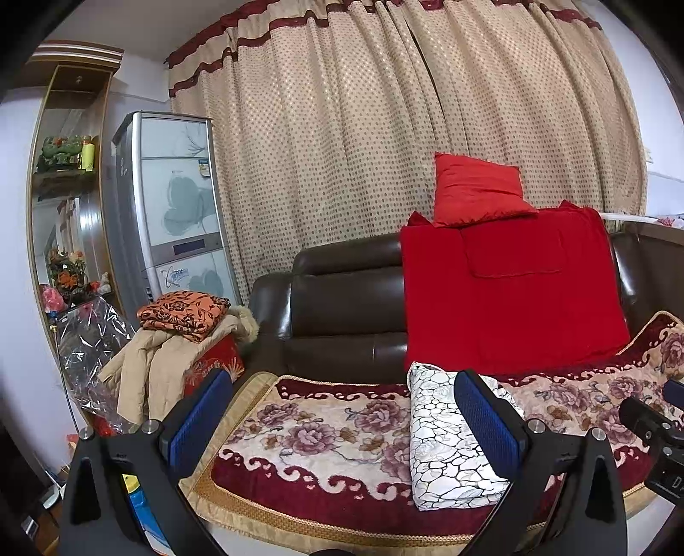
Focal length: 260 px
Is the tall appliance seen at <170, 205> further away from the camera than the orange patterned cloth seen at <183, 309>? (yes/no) Yes.
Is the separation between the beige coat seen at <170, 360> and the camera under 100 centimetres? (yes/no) Yes.
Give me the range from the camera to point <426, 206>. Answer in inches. 40.6 inches.
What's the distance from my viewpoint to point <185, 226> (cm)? 108.8 centimetres.
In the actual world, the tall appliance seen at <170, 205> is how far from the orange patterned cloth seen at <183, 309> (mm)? 671 millimetres.
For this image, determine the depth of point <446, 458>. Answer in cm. 33.3 centimetres.
